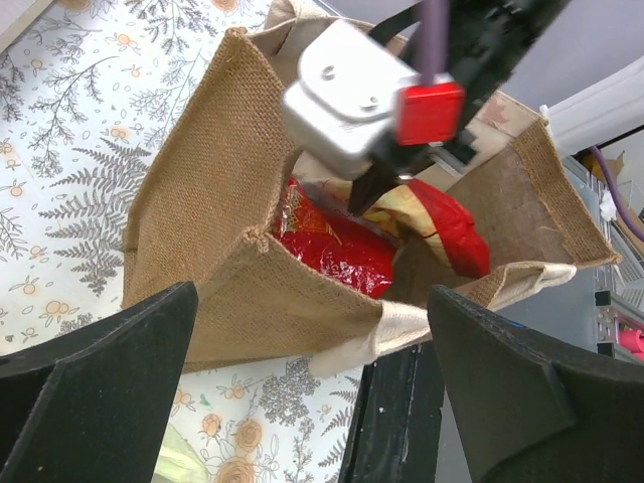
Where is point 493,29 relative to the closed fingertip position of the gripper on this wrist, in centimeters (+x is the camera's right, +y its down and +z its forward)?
(8.7, -12.1, 3.8)

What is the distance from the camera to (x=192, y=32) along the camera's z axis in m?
0.479

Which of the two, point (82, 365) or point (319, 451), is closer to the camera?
point (82, 365)

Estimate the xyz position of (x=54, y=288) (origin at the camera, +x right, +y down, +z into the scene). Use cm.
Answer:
(-22.6, 3.8, 34.0)

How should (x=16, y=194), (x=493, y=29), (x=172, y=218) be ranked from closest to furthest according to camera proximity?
(x=493, y=29) → (x=172, y=218) → (x=16, y=194)

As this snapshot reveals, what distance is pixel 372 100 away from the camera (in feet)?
0.482

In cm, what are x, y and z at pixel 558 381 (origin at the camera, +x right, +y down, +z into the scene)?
(4.4, 2.4, 7.0)

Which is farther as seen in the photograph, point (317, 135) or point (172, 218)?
point (172, 218)

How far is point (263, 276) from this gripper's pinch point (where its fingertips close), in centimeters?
5.7

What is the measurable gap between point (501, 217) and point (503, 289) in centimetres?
17.1

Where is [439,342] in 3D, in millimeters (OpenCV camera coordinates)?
(43, 33, 135)

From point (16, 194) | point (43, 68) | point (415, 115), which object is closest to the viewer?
point (415, 115)

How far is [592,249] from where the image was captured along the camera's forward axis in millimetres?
320

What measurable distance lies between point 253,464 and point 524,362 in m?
0.370

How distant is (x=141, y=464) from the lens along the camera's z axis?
104 mm

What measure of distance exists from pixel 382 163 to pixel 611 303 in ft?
2.794

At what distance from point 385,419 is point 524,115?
361 millimetres

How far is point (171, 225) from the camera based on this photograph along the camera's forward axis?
28.4 cm

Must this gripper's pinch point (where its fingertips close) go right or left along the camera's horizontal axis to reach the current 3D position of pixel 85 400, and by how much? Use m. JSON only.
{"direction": "left", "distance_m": 0.045}

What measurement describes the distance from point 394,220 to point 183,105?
27.3cm

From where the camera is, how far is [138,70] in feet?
1.414

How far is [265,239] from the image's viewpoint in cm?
18.4

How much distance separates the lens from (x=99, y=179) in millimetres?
381

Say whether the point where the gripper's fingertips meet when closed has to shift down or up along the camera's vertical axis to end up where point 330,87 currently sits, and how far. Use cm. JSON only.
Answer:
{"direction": "up", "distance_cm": 7.7}

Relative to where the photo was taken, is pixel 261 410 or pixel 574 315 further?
pixel 574 315

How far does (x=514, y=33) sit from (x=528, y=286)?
135 mm

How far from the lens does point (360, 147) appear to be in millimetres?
144
